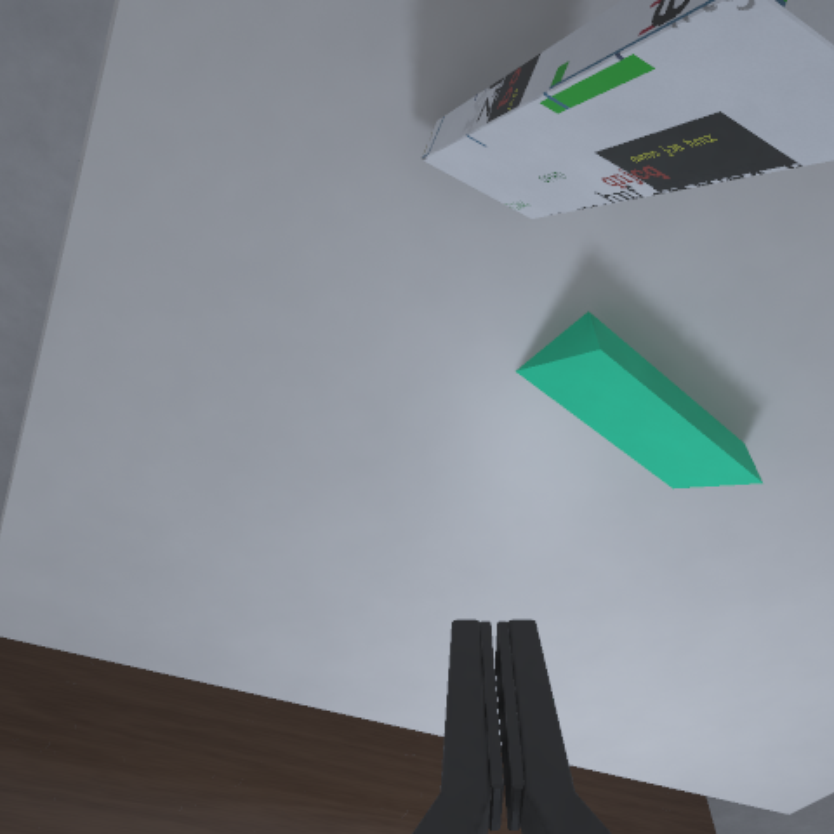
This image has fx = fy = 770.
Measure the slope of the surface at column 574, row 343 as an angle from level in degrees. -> 90 deg
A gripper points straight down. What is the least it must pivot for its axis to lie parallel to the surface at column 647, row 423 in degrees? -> 58 deg
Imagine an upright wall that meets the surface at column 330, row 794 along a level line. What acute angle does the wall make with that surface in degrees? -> 0 deg
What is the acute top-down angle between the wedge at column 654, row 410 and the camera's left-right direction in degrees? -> 41 deg
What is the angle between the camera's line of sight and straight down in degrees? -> 42 deg
